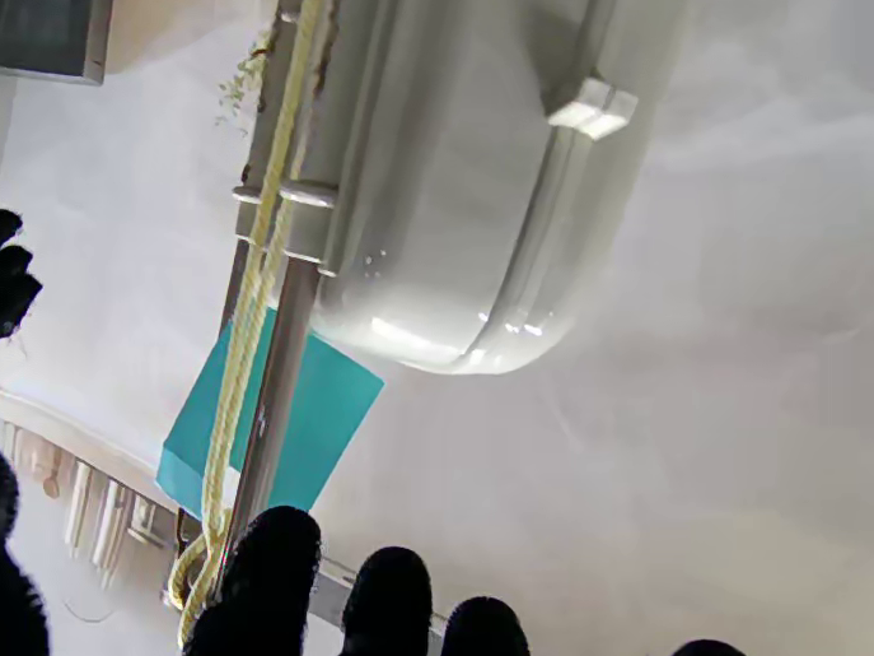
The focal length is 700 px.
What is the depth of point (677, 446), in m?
0.494
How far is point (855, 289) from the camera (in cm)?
44.5
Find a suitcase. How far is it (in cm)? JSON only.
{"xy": [503, 29], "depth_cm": 19.7}
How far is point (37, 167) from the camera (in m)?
0.923
